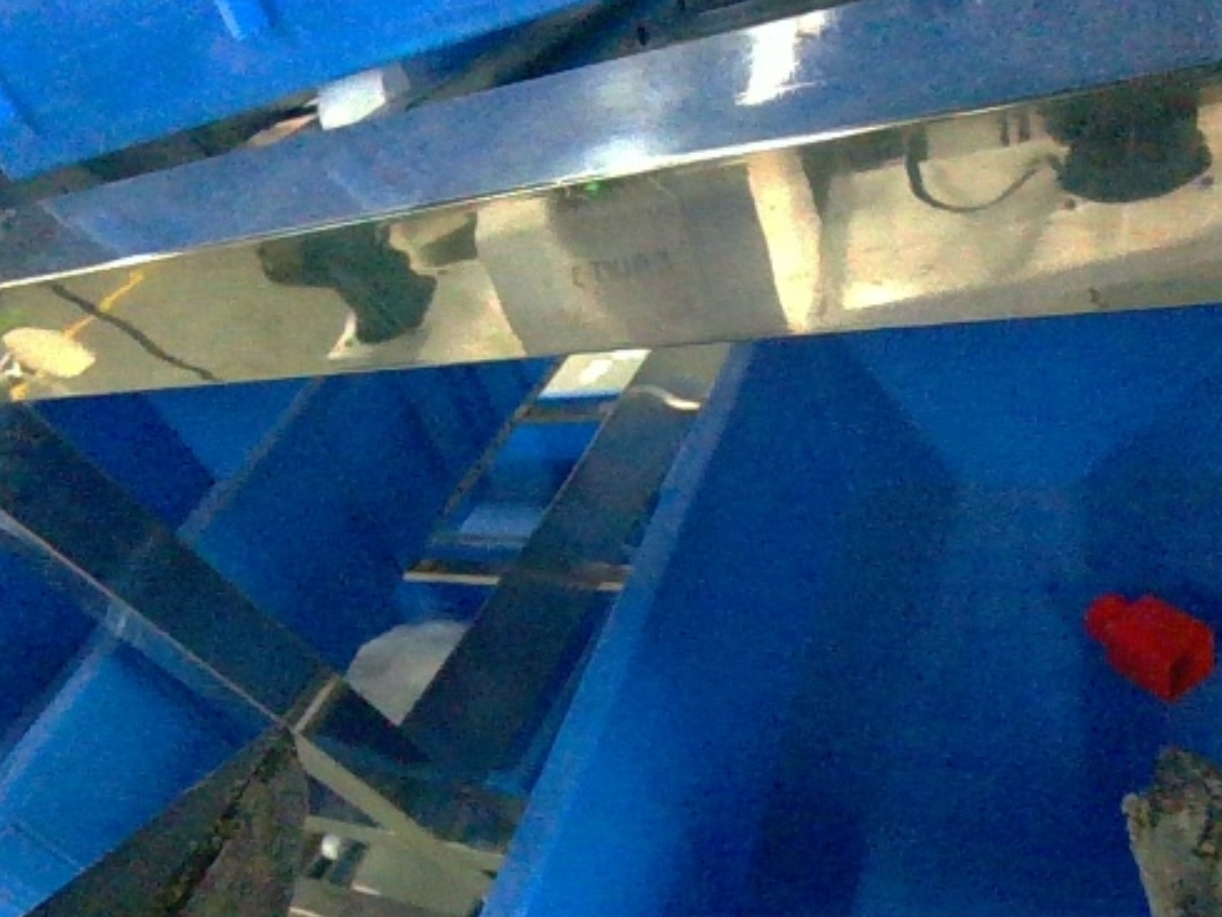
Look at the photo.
The breadth of the red block is about 0.04 m.
